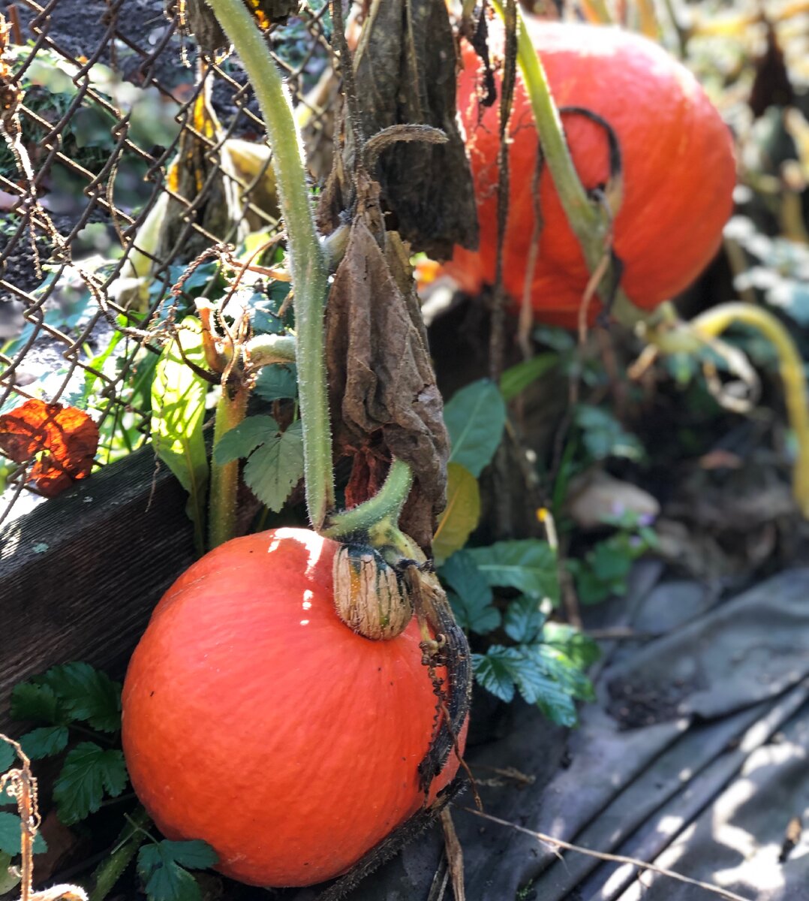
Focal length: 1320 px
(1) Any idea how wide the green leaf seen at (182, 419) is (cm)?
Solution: 3.4
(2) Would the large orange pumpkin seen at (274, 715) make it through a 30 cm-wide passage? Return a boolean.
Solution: true
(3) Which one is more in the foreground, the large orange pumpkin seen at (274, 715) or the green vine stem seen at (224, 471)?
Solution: large orange pumpkin
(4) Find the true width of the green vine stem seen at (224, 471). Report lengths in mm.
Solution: 17
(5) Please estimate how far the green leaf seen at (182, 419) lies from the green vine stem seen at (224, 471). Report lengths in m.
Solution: 0.045
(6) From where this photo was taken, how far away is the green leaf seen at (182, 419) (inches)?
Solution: 34.2
